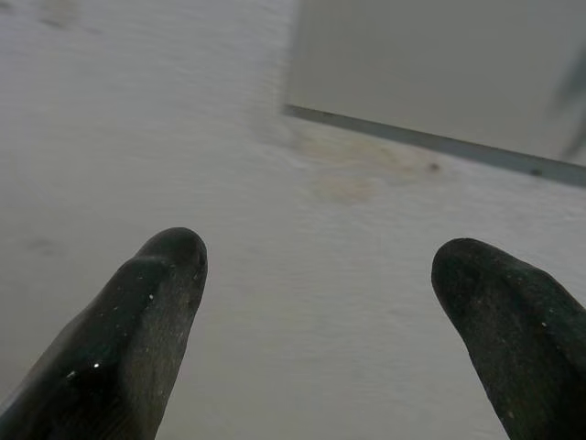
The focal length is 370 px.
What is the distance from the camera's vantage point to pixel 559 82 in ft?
0.561

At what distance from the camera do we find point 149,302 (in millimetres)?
66

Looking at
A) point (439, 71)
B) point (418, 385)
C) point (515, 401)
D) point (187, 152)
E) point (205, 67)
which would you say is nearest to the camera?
point (515, 401)

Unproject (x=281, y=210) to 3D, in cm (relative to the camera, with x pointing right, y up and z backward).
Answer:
(-0.9, 0.5, -24.2)

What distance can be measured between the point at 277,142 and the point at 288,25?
2.44 inches

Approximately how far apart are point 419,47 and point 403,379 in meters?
0.235

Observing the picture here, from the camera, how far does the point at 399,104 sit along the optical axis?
0.632ft

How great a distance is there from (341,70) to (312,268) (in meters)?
0.129

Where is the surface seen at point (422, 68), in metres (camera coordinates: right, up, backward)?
(0.062, 0.073, -0.182)

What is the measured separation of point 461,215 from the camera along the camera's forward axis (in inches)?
8.46

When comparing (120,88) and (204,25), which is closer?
(204,25)

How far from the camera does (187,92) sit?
0.217 metres

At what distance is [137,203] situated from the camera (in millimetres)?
265

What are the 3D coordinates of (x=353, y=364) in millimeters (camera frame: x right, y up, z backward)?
(46, -114, -293)

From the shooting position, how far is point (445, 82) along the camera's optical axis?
0.182 metres

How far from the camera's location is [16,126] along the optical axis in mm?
256

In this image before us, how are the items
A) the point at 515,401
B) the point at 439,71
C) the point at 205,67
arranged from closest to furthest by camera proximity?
the point at 515,401 < the point at 439,71 < the point at 205,67

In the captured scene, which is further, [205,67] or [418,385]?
[418,385]

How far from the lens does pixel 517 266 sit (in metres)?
0.078

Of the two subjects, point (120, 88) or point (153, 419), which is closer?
point (153, 419)

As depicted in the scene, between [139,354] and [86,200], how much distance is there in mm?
250

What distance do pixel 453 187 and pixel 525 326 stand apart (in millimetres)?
153

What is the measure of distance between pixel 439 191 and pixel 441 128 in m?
0.036
